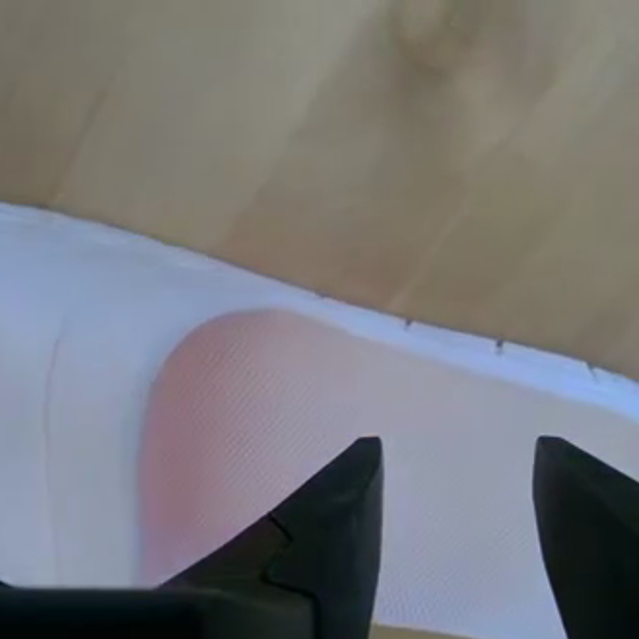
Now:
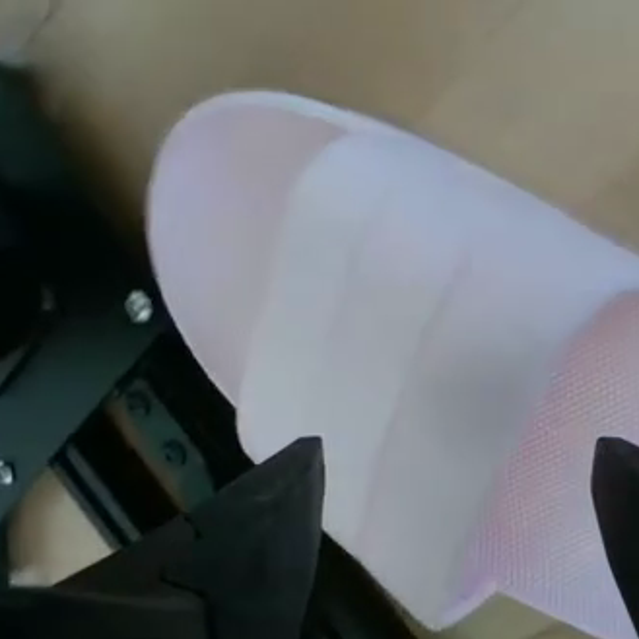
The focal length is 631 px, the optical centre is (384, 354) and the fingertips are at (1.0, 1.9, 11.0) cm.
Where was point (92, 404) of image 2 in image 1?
out of view
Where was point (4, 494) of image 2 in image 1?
out of view
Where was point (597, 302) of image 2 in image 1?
[191, 328]
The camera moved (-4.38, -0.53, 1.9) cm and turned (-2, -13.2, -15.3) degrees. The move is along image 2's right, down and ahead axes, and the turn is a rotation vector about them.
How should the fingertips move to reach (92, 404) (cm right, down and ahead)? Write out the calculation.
In image 1: out of view, so can't triangulate
Depth by eye ≈ 20.9 cm
Right of the camera = (x − centre x) × depth ÷ focal length = (92 − 384) × 20.9 ÷ 631 = -9.7 cm
Down from the camera = (y − centre y) × depth ÷ focal length = (404 − 354) × 20.9 ÷ 631 = 1.7 cm
Offset = (right, down, depth) − fingertips = (-9.7, 1.7, 20.9) − (1.0, 1.9, 11.0) = (-10.7, -0.2, 9.9) cm
Between the fingers? no
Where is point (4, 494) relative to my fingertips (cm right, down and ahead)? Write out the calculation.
In image 1: out of view, so can't triangulate
Depth by eye ≈ 24.5 cm
Right of the camera ≈ -14.9 cm
Down from the camera ≈ 5.5 cm
Offset = (right, down, depth) − fingertips = (-14.9, 5.5, 24.5) − (1.0, 1.9, 11.0) = (-15.9, 3.6, 13.5) cm
Between the fingers? no
